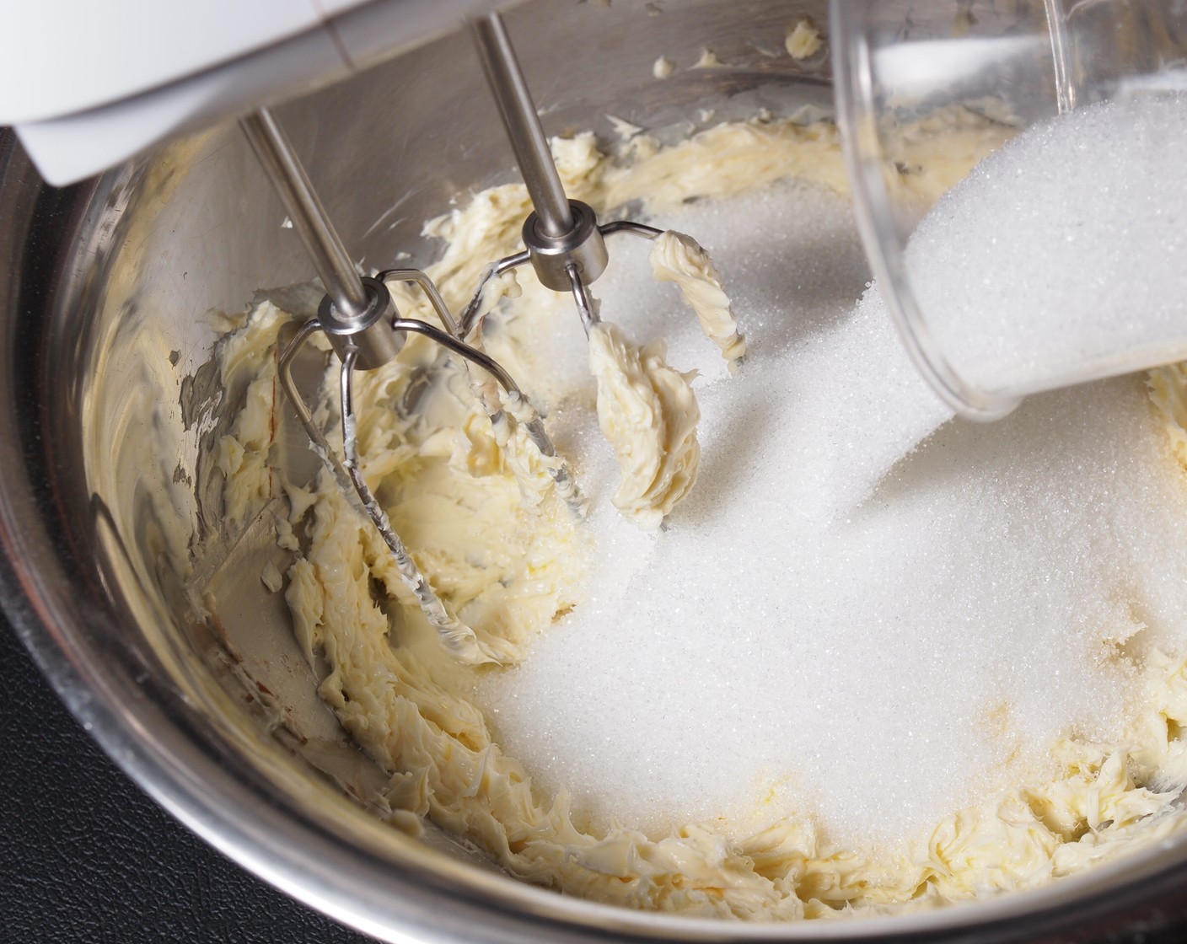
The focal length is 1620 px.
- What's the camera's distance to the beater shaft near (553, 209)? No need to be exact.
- The depth is 0.29 m.
